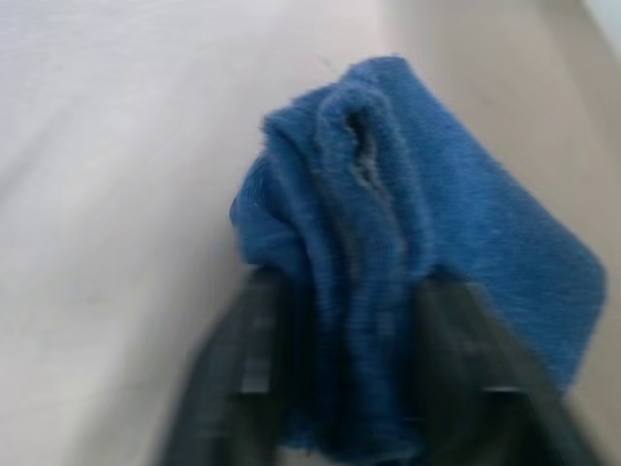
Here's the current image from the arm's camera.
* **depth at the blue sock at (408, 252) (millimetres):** 77
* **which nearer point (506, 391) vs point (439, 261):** point (506, 391)
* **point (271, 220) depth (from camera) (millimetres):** 82
